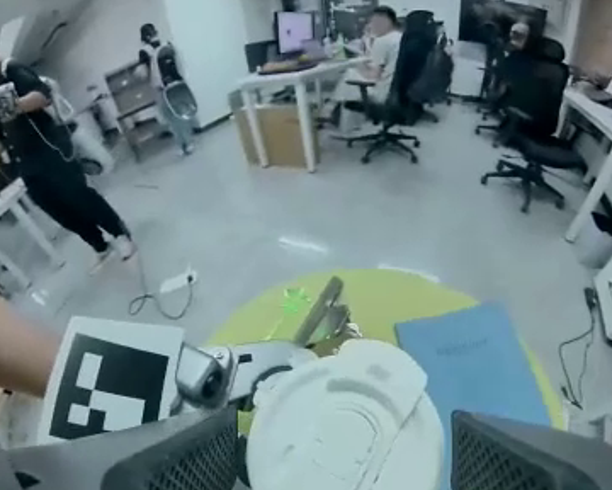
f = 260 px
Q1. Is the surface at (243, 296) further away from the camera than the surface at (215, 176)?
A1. No.

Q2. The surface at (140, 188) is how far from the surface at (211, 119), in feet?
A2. 5.8 feet.

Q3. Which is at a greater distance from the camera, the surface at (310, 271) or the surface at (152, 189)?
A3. The surface at (152, 189).

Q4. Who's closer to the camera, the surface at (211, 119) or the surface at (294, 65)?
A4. The surface at (294, 65).

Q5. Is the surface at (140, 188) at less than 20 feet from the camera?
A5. Yes.

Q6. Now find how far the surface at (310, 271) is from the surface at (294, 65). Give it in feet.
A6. 4.9 feet.

